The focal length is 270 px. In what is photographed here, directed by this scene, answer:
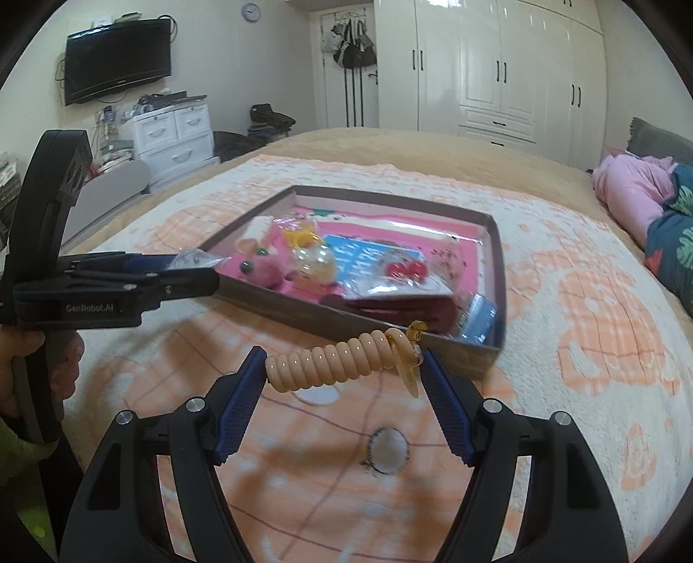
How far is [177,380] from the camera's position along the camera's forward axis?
16.9 cm

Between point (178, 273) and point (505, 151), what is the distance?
4.897 ft

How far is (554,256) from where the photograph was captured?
0.919 feet

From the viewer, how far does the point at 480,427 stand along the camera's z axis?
63 millimetres

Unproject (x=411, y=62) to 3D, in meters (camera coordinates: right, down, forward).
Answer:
(0.629, -2.080, 1.775)

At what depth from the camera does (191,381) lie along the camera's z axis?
0.169 metres

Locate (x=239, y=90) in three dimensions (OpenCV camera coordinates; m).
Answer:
(-0.919, -1.715, 1.749)

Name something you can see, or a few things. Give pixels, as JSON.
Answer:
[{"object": "amber clasp", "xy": [415, 333]}, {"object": "coiled hair tie", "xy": [329, 362]}]

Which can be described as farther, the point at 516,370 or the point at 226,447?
the point at 516,370

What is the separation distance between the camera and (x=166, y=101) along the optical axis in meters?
1.013

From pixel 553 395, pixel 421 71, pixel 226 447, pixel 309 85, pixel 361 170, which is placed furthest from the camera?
pixel 309 85

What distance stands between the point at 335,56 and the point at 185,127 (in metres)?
2.273

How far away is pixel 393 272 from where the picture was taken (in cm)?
20.1

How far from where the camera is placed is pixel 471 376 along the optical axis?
168 mm

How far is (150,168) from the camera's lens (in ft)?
3.474

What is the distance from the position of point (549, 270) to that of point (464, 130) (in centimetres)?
242.7

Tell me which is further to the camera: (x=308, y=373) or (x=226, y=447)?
(x=308, y=373)

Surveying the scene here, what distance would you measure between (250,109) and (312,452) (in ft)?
8.642
